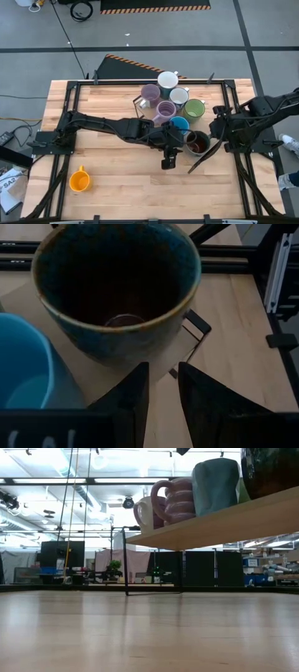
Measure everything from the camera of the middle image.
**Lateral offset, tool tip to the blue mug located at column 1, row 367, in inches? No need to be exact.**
I'd say 5in to the left.

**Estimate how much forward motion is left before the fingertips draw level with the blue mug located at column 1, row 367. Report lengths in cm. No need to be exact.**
Roughly 4cm ahead of the tips.

